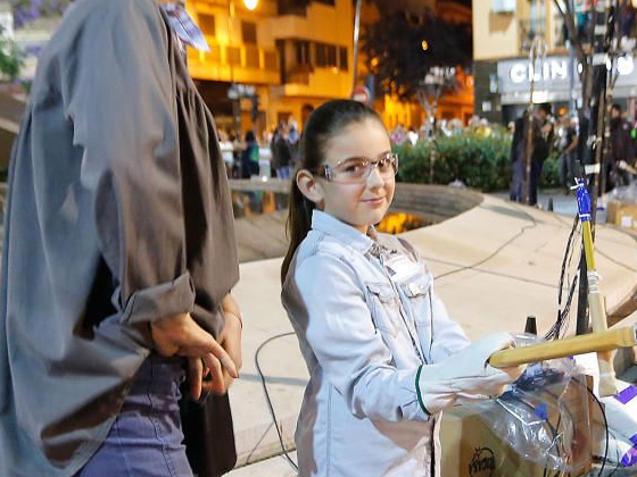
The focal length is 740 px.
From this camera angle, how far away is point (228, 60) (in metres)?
39.6

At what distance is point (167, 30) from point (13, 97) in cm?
711

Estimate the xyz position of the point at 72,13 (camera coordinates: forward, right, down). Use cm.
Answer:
(143, -46, -43)

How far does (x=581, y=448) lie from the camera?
3203 mm

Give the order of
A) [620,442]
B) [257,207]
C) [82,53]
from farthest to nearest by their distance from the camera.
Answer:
1. [257,207]
2. [620,442]
3. [82,53]

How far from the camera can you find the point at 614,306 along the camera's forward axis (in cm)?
628

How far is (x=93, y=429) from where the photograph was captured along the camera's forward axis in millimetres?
1429

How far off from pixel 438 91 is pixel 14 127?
37.2 metres

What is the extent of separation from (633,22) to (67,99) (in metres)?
11.2

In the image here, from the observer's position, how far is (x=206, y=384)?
165 cm

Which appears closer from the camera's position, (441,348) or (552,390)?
(441,348)

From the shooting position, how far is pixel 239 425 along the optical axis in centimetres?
366

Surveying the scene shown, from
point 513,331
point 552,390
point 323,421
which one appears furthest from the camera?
point 513,331

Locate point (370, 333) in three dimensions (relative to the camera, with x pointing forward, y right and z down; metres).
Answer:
(1.77, 0.12, 0.23)

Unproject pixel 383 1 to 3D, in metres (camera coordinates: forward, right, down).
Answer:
(51.83, 4.64, -16.75)

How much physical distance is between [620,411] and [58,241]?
305 centimetres

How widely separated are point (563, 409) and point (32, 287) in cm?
225

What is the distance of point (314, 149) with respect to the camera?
1961 mm

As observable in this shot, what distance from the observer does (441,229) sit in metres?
8.19

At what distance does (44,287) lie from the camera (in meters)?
1.48

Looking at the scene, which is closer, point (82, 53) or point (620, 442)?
point (82, 53)

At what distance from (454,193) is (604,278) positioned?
478cm

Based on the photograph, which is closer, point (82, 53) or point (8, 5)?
point (82, 53)
